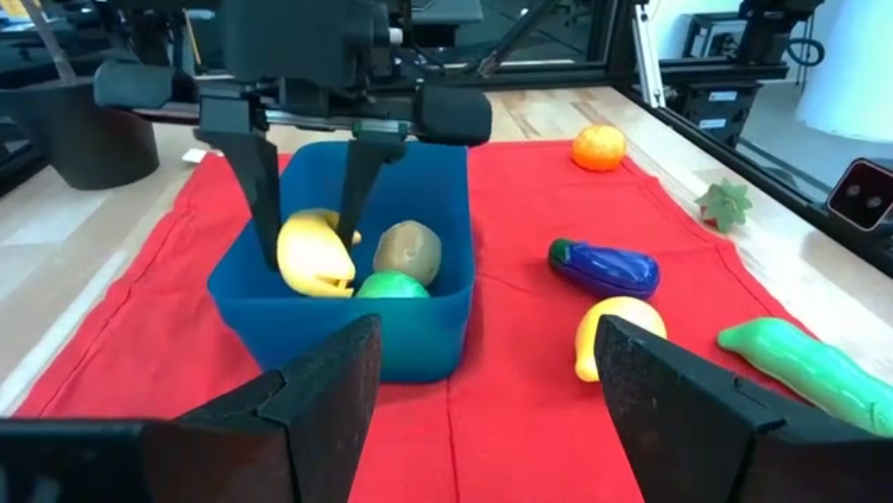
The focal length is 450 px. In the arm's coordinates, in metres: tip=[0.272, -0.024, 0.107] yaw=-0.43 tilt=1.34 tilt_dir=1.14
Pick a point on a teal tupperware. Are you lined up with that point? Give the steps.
Teal tupperware: pixel (417, 336)
Spot straight below the gripper: below the picture
Offset right in the picture ≈ -0.027 m
Offset up in the picture ≈ 0.078 m
Picture right, in the arm's axes = (cos(yaw), sin(yaw)) = (cos(-0.43), sin(-0.43)) = (0.909, -0.417)
Picture up, in the arm's axes = (-sin(yaw), cos(yaw)) = (0.417, 0.909)
Move = offset right * picture right + offset up * picture up = -0.027 * (0.909, -0.417) + 0.078 * (0.417, 0.909) = (0.008, 0.082) m
Target = tip + move = (0.272, -0.024) + (0.008, 0.082) = (0.280, 0.058) m
Distance to move = sqrt(0.008^2 + 0.082^2) = 0.082 m
Lined up (within 0.02 m)? 0.082 >= 0.02, so no
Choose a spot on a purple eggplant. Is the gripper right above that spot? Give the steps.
Purple eggplant: pixel (602, 266)
Spot straight below the gripper: below the picture
Offset right in the picture ≈ 0.084 m
Offset up in the picture ≈ 0.154 m
Picture right, in the arm's axes = (cos(yaw), sin(yaw)) = (cos(-0.43), sin(-0.43)) = (0.909, -0.417)
Picture up, in the arm's axes = (-sin(yaw), cos(yaw)) = (0.417, 0.909)
Move = offset right * picture right + offset up * picture up = 0.084 * (0.909, -0.417) + 0.154 * (0.417, 0.909) = (0.141, 0.105) m
Target = tip + move = (0.272, -0.024) + (0.141, 0.105) = (0.413, 0.081) m
Distance to move = sqrt(0.141^2 + 0.105^2) = 0.176 m
Lined up (within 0.02 m)? 0.176 >= 0.02, so no
